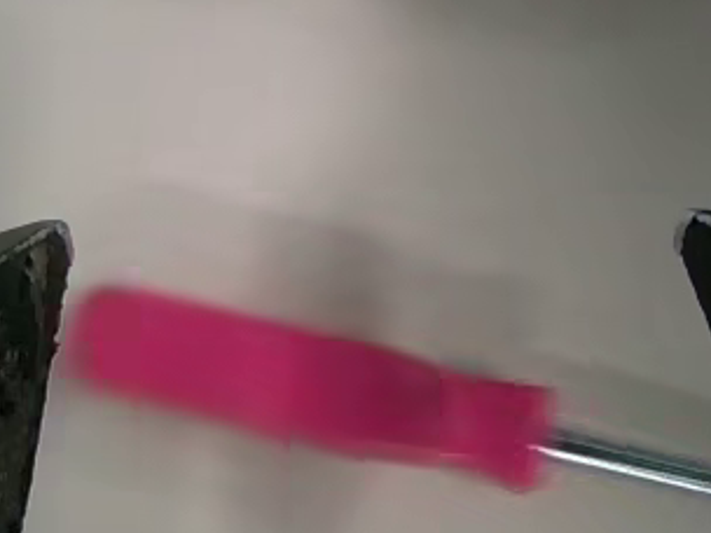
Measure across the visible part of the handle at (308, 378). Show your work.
True span: about 2.0 cm
Endpoints: (293, 443), (321, 329)
Span in the image = sqrt((321 - 293)^2 + (443 - 329)^2) = 117 px
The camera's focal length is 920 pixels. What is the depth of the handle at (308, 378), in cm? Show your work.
Distance from the camera = focal length * true span / span in the image = 920 * 2.0 / 117 = 15.7 cm
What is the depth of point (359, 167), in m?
0.17
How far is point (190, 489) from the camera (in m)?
0.16
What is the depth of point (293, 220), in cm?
17.2
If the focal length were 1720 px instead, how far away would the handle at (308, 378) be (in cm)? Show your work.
Distance from the camera = focal length * true span / span in the image = 1720 * 2.0 / 117 = 29.4 cm
